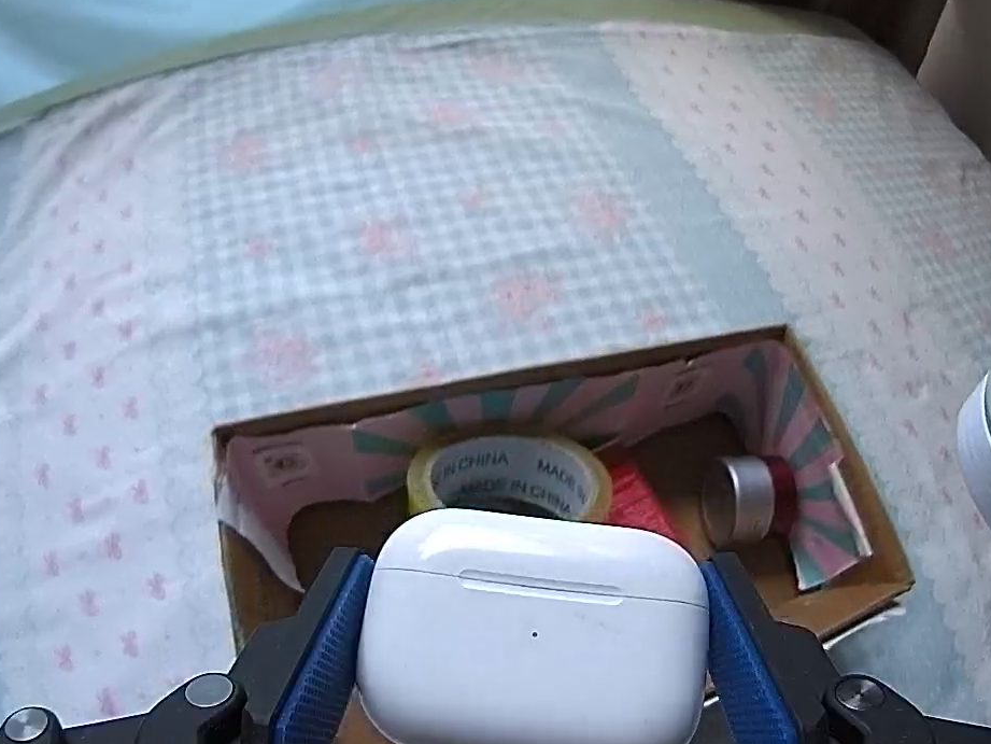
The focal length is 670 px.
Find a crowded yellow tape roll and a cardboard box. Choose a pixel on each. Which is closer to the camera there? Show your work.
Crowded yellow tape roll: at (527, 473), depth ≈ 34.8 cm
Cardboard box: at (868, 590), depth ≈ 31.4 cm
Depths: 31.4 < 34.8
Closer: cardboard box
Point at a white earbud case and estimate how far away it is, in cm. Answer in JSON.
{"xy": [515, 639], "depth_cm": 10.1}
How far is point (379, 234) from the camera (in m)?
0.466
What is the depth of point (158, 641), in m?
0.310
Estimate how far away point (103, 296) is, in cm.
40.5
